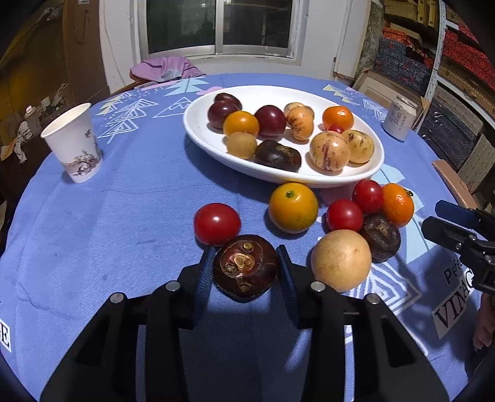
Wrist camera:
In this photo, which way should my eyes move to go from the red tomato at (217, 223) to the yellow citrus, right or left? Right.
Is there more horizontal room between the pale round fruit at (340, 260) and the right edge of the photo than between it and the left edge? No.
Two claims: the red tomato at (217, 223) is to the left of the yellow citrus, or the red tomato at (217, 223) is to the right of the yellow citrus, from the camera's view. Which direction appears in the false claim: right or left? Right.
